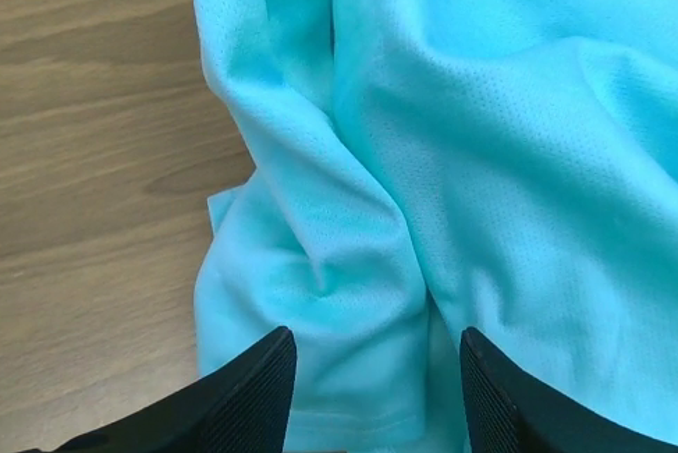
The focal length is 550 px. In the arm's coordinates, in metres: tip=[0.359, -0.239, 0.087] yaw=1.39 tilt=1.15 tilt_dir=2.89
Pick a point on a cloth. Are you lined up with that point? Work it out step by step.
Cloth: at (513, 134)
Spot straight below the gripper: (361, 356)
Offset right in the image ≈ 0.034 m
Offset up in the image ≈ 0.052 m
Image right, in the arm's axes = (cos(yaw), sin(yaw)) = (cos(1.39), sin(1.39)) = (0.180, 0.984)
Image up, in the arm's axes = (-sin(yaw), cos(yaw)) = (-0.984, 0.180)
Move = offset right · image right + offset up · image up = 0.034 · (0.180, 0.984) + 0.052 · (-0.984, 0.180) = (-0.045, 0.043) m
Goal = tip + move = (0.359, -0.239) + (-0.045, 0.043) = (0.314, -0.196) m
Length of the move = √((-0.045)² + 0.043²) = 0.062 m
Lined up (within 0.02 m)? 0.062 ≥ 0.02, so no
